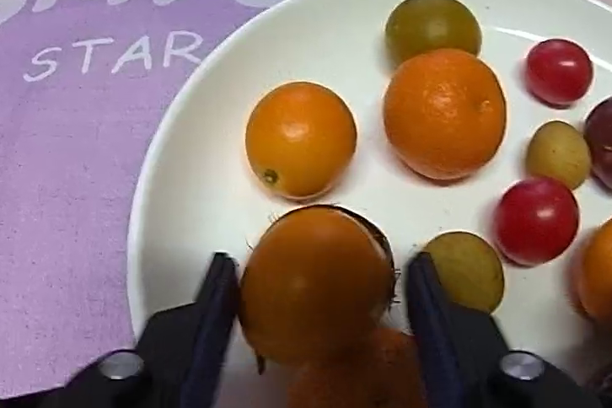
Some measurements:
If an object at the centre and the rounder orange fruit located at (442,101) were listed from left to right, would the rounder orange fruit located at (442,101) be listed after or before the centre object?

after

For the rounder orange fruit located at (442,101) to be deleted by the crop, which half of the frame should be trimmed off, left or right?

right

